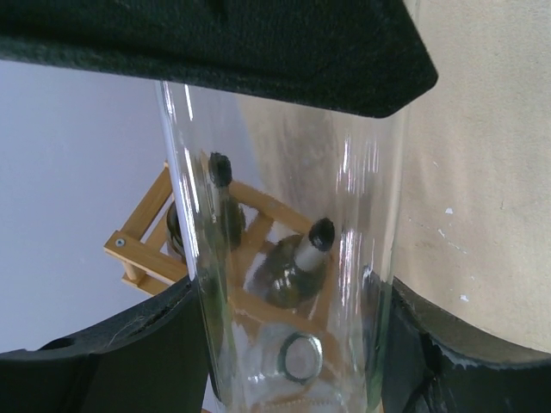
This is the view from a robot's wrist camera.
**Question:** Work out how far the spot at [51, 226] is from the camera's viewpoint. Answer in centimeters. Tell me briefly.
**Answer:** In this image, the depth of the spot at [51, 226] is roughly 60.4 centimeters.

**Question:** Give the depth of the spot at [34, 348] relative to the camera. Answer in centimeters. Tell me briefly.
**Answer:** From the lens, the spot at [34, 348] is about 60.8 centimeters away.

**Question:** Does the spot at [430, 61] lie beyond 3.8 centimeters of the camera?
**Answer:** Yes.

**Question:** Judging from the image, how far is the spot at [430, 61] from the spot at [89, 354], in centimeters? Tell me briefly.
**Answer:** The estimated distance from the spot at [89, 354] to the spot at [430, 61] is 7.7 centimeters.

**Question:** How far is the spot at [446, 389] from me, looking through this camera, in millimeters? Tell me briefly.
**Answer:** The spot at [446, 389] appears at a camera distance of 58 millimeters.

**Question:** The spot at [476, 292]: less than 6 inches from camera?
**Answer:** No.

